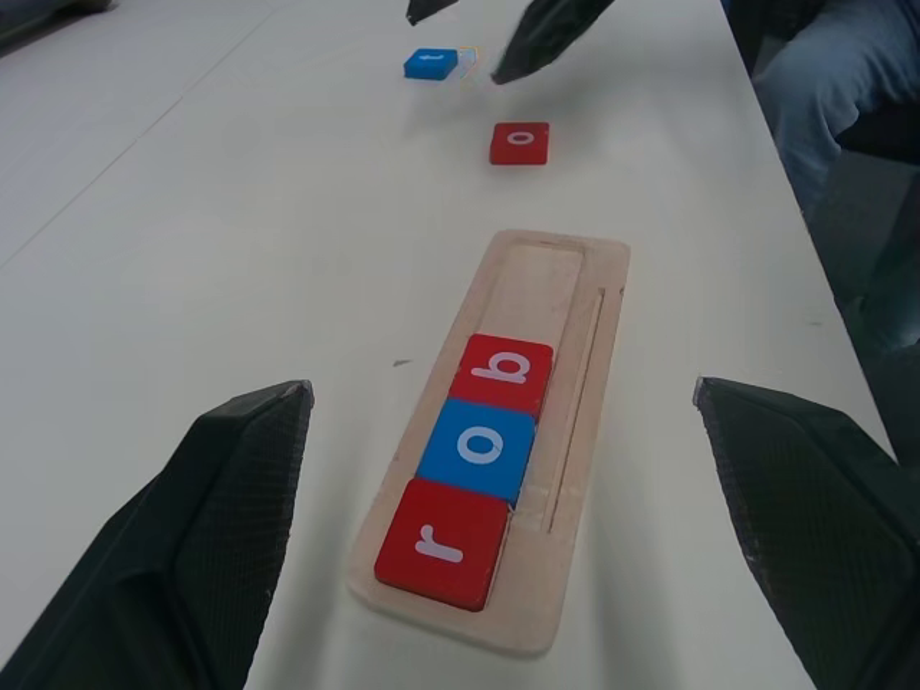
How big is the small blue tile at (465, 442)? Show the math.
Physical size ~ 2.6 cm
Edges: (432, 432), (527, 461)
Size in the image = sqrt((527 - 432)**2 + (461 - 432)**2) = 99 px
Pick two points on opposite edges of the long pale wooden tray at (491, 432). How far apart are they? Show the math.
Physical size ~ 5.2 cm
Edges: (412, 416), (591, 453)
Size in the image = sqrt((591 - 412)**2 + (453 - 416)**2) = 183 px
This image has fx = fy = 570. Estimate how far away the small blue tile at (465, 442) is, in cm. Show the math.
Distance = focal length * physical size / size in the image = 570 * 2.6 / 99 = 15.0 cm
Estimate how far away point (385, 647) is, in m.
0.139
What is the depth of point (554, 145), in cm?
29.7
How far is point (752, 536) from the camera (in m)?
0.086
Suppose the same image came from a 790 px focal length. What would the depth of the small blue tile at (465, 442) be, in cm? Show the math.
Distance = focal length * physical size / size in the image = 790 * 2.6 / 99 = 20.7 cm
